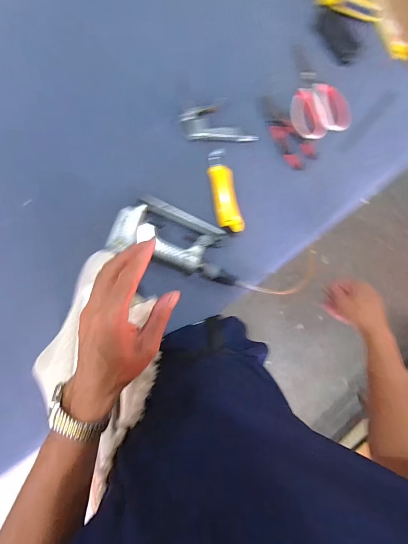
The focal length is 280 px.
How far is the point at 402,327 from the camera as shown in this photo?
142.0 cm

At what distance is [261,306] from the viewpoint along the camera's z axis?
1374mm

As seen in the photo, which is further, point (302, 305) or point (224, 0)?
point (302, 305)

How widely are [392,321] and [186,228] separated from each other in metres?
1.39

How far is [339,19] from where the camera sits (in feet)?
1.82

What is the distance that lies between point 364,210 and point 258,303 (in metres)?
0.67

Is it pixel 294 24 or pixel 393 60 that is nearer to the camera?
pixel 393 60

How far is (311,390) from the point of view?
4.596 feet

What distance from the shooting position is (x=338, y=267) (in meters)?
1.41

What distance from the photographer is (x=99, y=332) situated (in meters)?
0.24

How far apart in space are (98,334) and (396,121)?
2.363ft

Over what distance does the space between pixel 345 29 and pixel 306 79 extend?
127 mm

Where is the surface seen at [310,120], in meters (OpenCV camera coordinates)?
(0.215, -0.305, 0.560)

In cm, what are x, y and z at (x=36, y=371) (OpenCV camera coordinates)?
(-25.4, 15.0, 42.1)

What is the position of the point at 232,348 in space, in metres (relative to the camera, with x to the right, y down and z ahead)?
(0.049, 0.131, 0.473)

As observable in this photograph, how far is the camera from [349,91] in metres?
0.58

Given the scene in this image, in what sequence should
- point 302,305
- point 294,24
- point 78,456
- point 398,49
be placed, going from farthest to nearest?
point 302,305 > point 294,24 > point 398,49 > point 78,456

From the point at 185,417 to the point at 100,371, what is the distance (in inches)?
5.26

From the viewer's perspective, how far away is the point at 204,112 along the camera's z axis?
21.23 inches

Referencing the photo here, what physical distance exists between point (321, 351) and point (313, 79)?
1182 millimetres

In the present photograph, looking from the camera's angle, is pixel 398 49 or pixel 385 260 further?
pixel 385 260

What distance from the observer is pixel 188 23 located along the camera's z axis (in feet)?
2.16

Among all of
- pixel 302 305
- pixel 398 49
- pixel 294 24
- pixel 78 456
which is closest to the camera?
pixel 78 456
